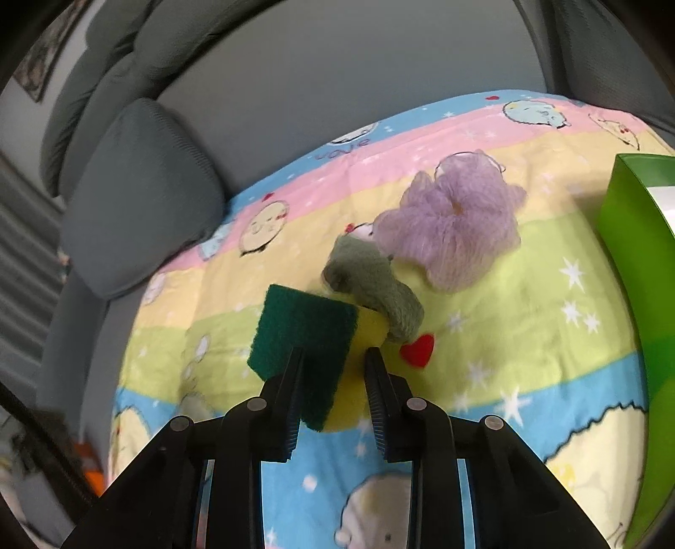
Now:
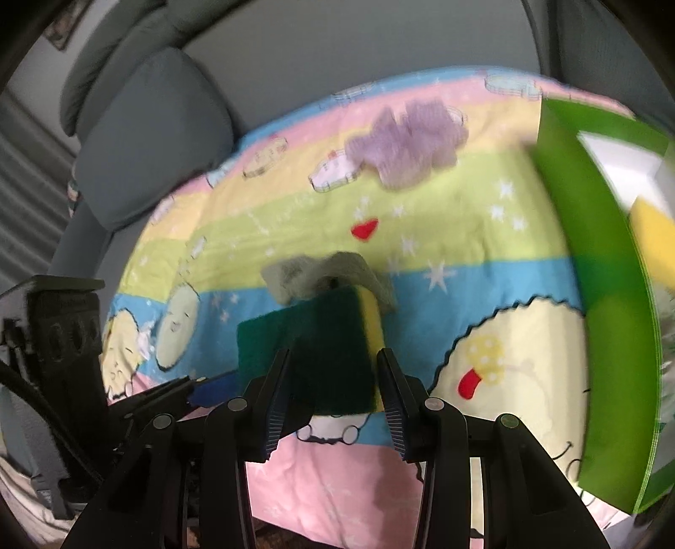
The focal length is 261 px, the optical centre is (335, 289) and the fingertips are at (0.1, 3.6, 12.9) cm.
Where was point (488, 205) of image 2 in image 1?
[561, 303]
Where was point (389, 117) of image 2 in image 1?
[424, 183]
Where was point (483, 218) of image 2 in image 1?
[558, 323]
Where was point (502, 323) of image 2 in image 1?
[576, 446]
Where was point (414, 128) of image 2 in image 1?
[464, 204]
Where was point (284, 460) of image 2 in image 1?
out of view
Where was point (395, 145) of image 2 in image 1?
[442, 229]
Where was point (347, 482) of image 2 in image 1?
out of view
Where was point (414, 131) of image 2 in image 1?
[464, 210]
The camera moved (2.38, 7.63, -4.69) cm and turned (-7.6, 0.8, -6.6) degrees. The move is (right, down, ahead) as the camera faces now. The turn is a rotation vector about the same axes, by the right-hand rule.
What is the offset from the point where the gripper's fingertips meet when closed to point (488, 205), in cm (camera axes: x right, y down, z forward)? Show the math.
Same point in image 1: (561, 303)
Lens distortion: too large to triangulate
Estimated depth: about 17.6 cm
Right of the camera: about 12.4 cm
Down from the camera: about -6.7 cm
Offset = (right, down, depth) - fingertips = (12.4, -6.7, 17.6) - (0.1, 3.6, 12.9) = (12.3, -10.3, 4.7) cm
Between the fingers? no
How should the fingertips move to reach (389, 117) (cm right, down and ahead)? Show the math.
Same point in image 1: (424, 183)
Lens distortion: significant, but it mostly cancels in the depth
With the camera's turn undone = (424, 183) rotated by (7.6, -0.8, 6.6) degrees = (440, 153)
Parallax in x = 440 - 389 = 51 px
Pixels from centre = 440 - 335 = 105 px
Depth = (focal length * move right - pixels from centre * move ahead) / parallax = (261 * 2.38 - 105 * (-4.69)) / 51 = (621.18 - (-492.45)) / 51 = 1113.63 / 51 = 21.8 cm
Right of the camera: about 5.4 cm
Down from the camera: about -17.4 cm
Offset = (right, down, depth) - fingertips = (5.4, -17.4, 21.8) - (0.1, 3.6, 12.9) = (5.3, -21.0, 8.9) cm
Between the fingers? no
